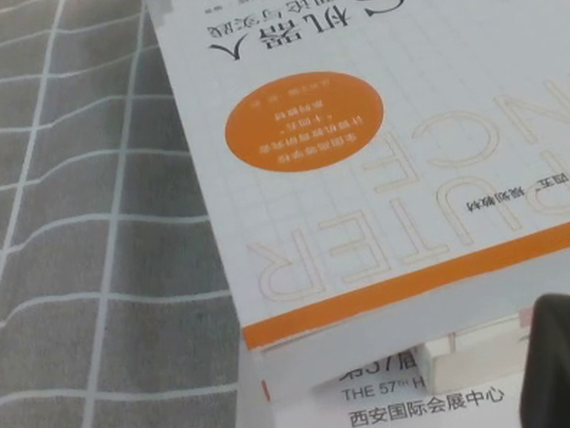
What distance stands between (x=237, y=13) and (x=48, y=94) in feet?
0.420

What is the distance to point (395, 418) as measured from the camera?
24.0 cm

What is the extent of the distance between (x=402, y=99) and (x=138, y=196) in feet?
0.391

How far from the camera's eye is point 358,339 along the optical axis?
228 millimetres

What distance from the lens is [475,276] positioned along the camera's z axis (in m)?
0.224

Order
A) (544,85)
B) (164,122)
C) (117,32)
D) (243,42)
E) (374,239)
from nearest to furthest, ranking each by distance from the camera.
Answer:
(374,239) → (544,85) → (243,42) → (164,122) → (117,32)

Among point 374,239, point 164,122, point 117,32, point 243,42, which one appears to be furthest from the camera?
point 117,32

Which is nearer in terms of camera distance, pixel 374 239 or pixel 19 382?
pixel 374 239

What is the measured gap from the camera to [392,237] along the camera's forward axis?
0.237 meters

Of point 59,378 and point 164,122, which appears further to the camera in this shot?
point 164,122

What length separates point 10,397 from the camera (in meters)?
0.279

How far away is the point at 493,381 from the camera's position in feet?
0.798

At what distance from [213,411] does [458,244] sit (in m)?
0.093

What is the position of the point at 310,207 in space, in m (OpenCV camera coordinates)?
(0.007, -0.002, 0.250)

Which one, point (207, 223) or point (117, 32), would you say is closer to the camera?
point (207, 223)

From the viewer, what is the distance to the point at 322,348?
0.744 ft

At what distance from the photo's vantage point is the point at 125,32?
0.442 m

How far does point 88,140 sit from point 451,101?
0.560ft

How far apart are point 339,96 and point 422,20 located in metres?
0.048

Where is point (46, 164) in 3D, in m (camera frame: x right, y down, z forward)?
(-0.103, -0.021, 0.374)

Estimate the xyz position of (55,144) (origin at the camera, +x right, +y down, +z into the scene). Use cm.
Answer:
(-10.2, -3.1, 38.2)

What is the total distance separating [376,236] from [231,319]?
0.075m

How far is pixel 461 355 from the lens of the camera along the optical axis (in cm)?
23.3
